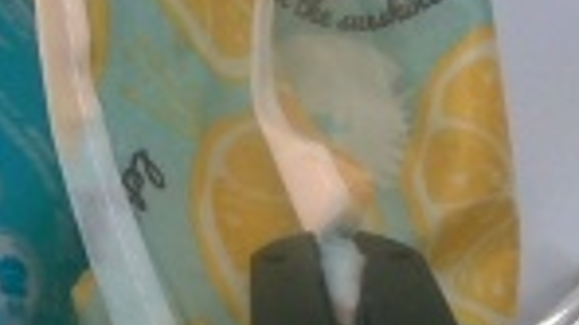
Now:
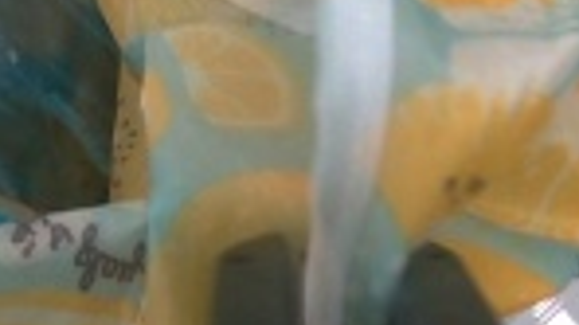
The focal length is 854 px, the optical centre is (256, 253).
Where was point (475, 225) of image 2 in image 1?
out of view
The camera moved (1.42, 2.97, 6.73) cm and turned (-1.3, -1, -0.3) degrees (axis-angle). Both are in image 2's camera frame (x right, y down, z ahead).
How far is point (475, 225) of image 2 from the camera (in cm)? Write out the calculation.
In image 1: out of view, so can't triangulate
Depth by eye ~ 12.5 cm
